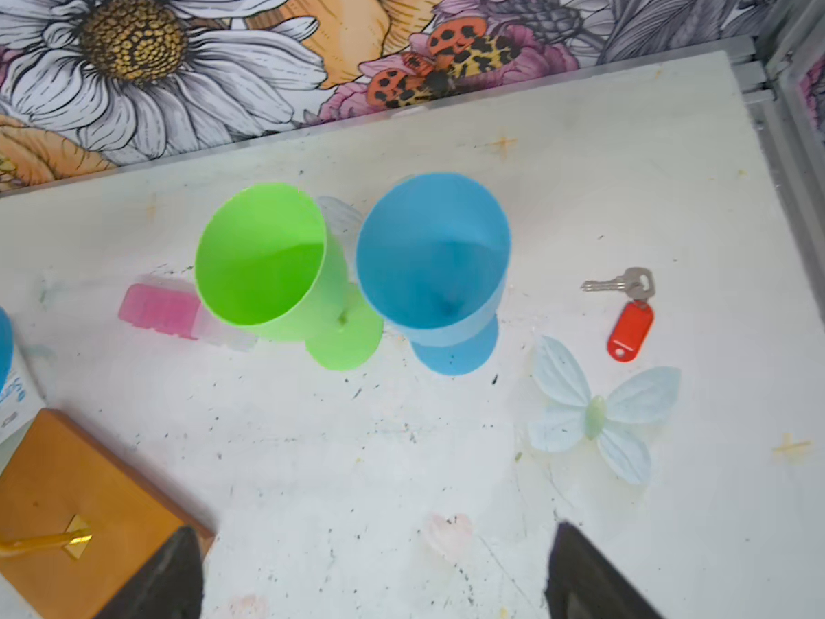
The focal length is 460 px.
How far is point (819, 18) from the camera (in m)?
0.397
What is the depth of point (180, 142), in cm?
54.0
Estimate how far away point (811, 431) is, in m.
0.316
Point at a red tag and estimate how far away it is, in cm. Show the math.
Location: (636, 318)
Edge pixels: (615, 359), (645, 303)
Size in pixels = sqrt((645 - 615)^2 + (359 - 303)^2) = 64 px
True size ≈ 4.8 cm
Depth = focal length * true size / size in pixels = 460 * 4.8 / 64 = 34.5 cm
